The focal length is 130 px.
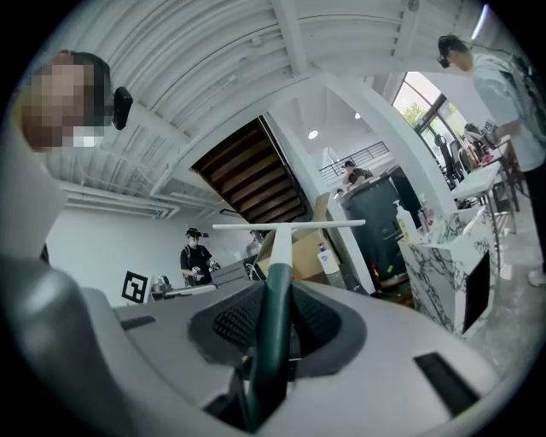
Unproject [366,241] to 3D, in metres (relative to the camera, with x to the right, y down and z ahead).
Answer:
(0.864, 0.237, 1.089)

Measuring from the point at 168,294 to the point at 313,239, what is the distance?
793 millimetres

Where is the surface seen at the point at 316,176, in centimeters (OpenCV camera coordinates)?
(35.7, -37.1, 112.1)

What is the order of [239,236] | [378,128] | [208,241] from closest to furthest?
[378,128] < [208,241] < [239,236]

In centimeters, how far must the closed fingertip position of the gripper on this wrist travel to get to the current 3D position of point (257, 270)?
129.7

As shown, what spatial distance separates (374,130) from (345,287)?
1474mm

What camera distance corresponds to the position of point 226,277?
128.0 cm

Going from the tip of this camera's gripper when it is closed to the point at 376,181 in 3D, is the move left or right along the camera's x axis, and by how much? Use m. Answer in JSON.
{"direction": "right", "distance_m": 0.942}

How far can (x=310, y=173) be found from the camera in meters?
1.138

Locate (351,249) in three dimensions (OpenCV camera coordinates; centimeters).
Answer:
(62.1, 27.8, 97.6)

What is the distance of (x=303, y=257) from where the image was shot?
0.856m

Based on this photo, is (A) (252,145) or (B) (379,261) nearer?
(B) (379,261)

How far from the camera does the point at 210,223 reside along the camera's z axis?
3.430 metres

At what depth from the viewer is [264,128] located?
163.8cm

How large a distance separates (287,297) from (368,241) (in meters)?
1.312

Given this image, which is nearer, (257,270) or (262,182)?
(257,270)

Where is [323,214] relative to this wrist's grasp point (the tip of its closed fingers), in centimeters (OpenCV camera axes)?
(31.1, -6.6, 70.4)

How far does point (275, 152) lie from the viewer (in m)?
1.938

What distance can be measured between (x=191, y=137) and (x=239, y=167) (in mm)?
856

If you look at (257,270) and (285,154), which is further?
(285,154)

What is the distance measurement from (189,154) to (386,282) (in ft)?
8.766

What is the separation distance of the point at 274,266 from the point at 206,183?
2.570 meters

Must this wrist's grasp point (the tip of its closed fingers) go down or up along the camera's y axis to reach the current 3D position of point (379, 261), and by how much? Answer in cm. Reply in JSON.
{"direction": "down", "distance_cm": 36.8}

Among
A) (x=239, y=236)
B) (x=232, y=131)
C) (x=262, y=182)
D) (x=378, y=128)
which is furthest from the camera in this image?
(x=239, y=236)

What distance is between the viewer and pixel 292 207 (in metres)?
2.818

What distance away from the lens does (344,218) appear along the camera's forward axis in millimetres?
1015

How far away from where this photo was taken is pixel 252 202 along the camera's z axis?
2553 millimetres
